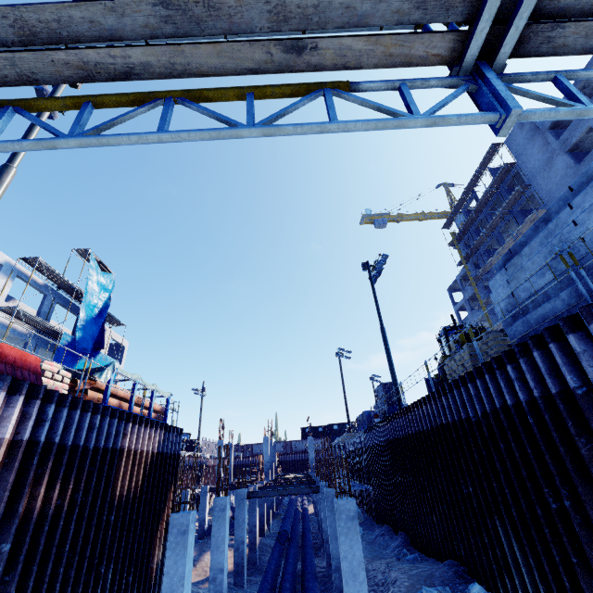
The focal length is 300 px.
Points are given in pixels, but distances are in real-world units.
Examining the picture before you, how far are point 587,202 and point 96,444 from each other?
46.8 ft

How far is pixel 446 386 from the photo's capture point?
10703 mm

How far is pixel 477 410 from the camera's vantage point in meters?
8.91

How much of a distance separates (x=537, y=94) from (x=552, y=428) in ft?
23.8

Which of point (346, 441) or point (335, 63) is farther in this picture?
point (346, 441)

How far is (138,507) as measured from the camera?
11.5 m

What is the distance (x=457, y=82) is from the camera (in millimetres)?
1922

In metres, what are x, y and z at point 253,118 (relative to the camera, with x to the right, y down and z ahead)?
(-0.25, -1.05, 1.74)

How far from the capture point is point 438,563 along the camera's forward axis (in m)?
12.0

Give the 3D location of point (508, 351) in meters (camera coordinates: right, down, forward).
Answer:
(5.41, 1.41, 7.58)

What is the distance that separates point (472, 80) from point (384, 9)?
71 cm

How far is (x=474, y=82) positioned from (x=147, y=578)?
17.3m

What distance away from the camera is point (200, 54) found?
1771 millimetres

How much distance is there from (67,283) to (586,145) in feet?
168

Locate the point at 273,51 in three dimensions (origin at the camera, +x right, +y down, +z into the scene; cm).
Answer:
(-14, -148, 179)

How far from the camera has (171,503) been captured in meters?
14.4

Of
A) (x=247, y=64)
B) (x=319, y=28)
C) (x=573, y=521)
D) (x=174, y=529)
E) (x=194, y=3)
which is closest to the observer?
(x=194, y=3)

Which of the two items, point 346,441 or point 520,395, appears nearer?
point 520,395

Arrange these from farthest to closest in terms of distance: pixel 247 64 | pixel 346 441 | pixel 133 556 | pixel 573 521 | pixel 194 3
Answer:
1. pixel 346 441
2. pixel 133 556
3. pixel 573 521
4. pixel 247 64
5. pixel 194 3

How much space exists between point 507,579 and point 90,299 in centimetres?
3033

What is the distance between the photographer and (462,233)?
1881 inches

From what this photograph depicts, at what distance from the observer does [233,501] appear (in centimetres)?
4772
